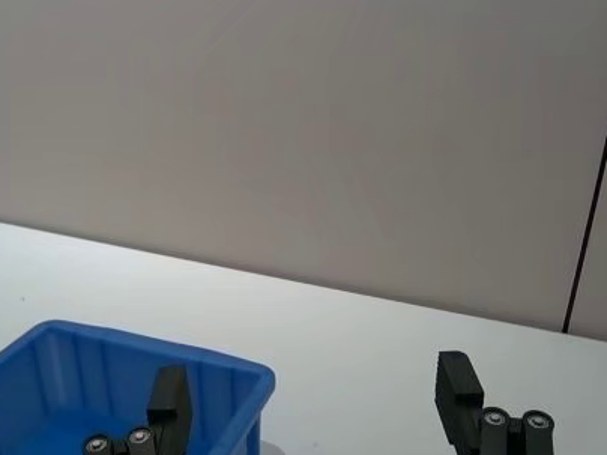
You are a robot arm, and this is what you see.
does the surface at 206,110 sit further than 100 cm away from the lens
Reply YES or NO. NO
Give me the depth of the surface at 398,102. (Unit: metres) 0.536
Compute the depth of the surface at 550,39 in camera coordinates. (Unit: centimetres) 47.5
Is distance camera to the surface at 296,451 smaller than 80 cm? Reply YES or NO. YES
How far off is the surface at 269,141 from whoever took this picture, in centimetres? 59.4
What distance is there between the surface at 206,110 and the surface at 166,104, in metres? 0.048
